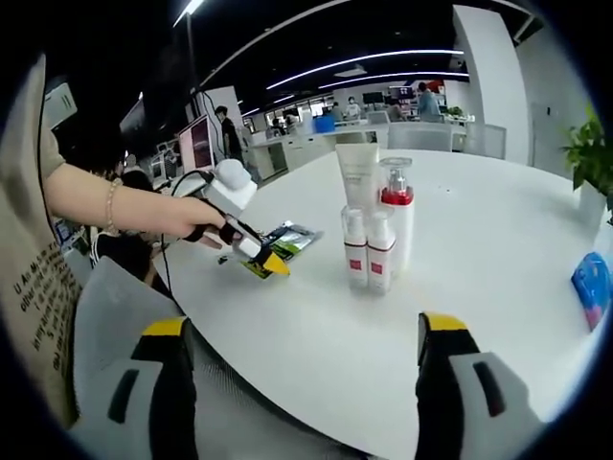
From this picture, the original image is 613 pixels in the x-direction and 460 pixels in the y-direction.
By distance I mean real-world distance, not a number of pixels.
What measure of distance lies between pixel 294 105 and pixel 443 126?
4.931m

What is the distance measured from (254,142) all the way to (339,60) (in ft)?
9.281

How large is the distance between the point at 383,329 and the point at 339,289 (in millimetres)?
91

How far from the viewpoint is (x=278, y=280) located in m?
0.326

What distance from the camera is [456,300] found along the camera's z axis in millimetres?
198

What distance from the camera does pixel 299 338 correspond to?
0.223m

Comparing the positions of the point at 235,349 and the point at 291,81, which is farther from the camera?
the point at 291,81

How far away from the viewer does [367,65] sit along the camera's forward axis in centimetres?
372.8

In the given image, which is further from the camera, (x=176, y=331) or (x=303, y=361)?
(x=303, y=361)

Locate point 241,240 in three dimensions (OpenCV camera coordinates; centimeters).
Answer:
(-9.4, 1.6, 28.9)

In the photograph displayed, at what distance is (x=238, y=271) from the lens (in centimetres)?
36.9

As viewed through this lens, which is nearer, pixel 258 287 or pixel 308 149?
pixel 258 287

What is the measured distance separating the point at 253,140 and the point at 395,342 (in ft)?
12.946

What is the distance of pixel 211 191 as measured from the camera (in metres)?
0.262

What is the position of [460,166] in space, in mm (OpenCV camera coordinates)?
(620, -252, 599)

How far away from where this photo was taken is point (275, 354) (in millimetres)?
209

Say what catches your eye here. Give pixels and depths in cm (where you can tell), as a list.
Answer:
- red-collared pump bottle (397,216): 21.7 cm
- blue packet (589,287)
- white tube (356,182): 24.1 cm
- potted plant (586,158)

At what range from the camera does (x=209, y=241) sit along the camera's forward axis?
31.4cm
